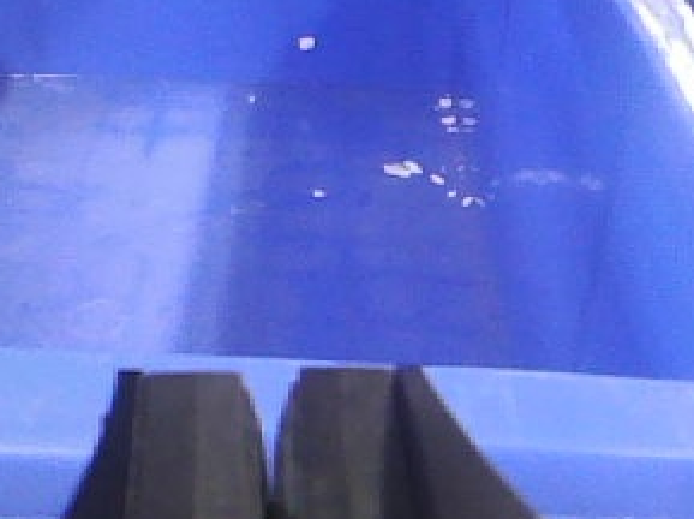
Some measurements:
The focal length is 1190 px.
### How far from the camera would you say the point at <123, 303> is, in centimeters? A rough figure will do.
47

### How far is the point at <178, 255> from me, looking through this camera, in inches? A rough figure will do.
19

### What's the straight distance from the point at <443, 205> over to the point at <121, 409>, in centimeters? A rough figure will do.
44

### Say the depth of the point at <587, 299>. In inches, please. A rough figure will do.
14

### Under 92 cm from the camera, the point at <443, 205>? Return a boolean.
true

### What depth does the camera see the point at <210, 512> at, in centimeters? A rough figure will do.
9

